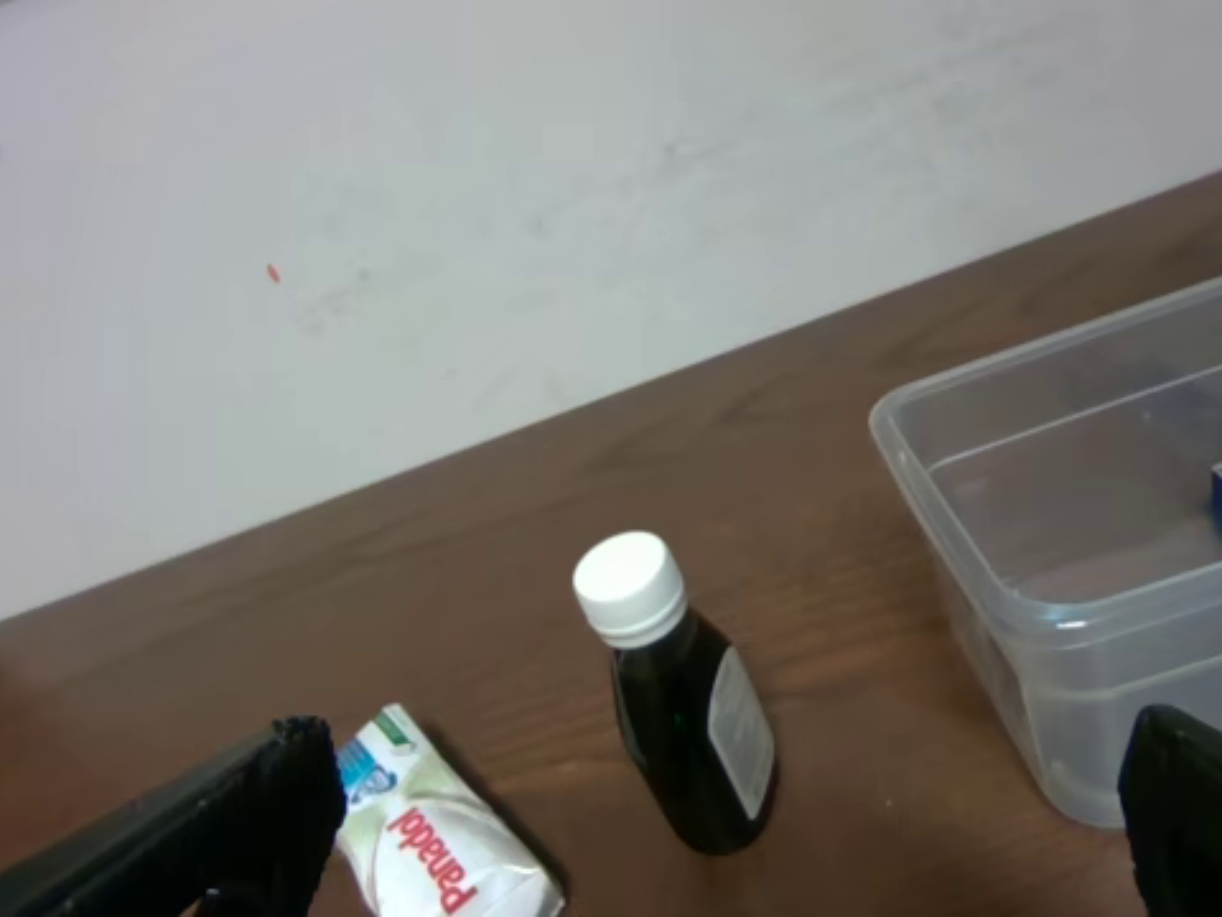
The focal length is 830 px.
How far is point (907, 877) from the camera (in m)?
0.254
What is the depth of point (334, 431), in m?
0.606
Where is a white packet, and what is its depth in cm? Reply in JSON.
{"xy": [436, 854], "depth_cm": 27.6}
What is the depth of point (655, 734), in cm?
25.2
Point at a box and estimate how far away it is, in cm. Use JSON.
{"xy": [1052, 447], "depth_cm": 31.8}
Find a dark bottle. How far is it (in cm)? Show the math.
Position in the image: (696, 729)
Edges: (618, 718), (741, 663)
Span in pixels = sqrt((741 - 618)^2 + (718 - 663)^2) = 135 px
Physical span: about 4.4 cm
Depth = focal length * physical span / span in pixels = 830 * 4.4 / 135 = 27.1 cm
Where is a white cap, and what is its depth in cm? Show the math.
Position in the image: (630, 576)
Edges: (606, 541), (654, 637)
Span in pixels = sqrt((654 - 606)^2 + (637 - 541)^2) = 107 px
Physical span: about 3.2 cm
Depth = focal length * physical span / span in pixels = 830 * 3.2 / 107 = 24.8 cm
